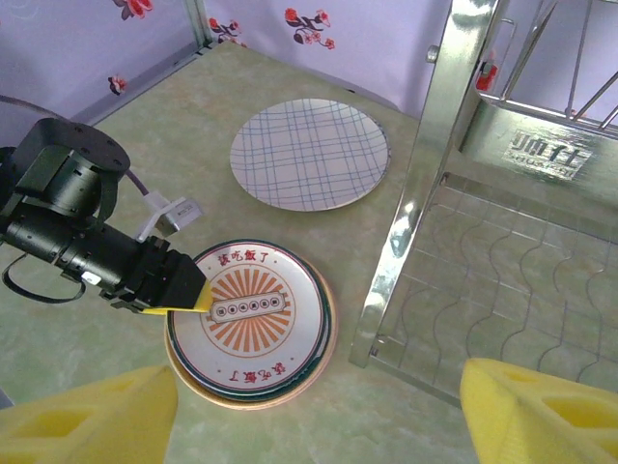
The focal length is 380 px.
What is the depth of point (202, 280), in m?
0.397
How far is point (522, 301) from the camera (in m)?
0.480
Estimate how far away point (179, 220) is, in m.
0.410
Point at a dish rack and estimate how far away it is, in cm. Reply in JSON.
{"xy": [496, 268], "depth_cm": 50.6}
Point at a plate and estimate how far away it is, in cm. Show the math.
Location: (310, 154)
Edges: (231, 155), (389, 155)
Size in pixels = 389 - 231 = 158 px
Actual size ≈ 25.6 cm
Distance from the camera = focal length * actual size / size in pixels = 380 * 25.6 / 158 = 61.6 cm
